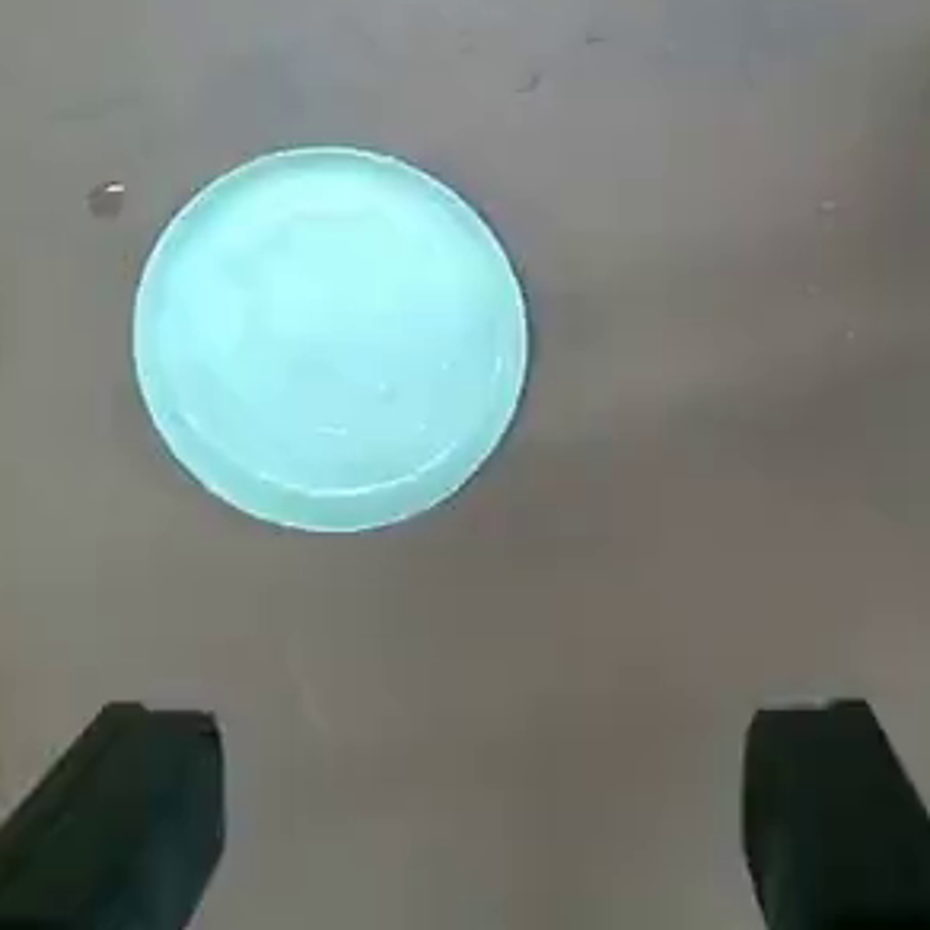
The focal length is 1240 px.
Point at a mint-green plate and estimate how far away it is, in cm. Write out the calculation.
Location: (329, 304)
Edge pixels: (135, 339), (527, 339)
Size in the image = 527 - 135 = 392 px
Actual size ≈ 18.4 cm
Depth = focal length × actual size / size in the image = 1240 × 18.4 / 392 = 58.2 cm
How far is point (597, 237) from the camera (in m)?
0.598
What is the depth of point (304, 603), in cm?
62.3
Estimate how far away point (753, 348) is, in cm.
61.3
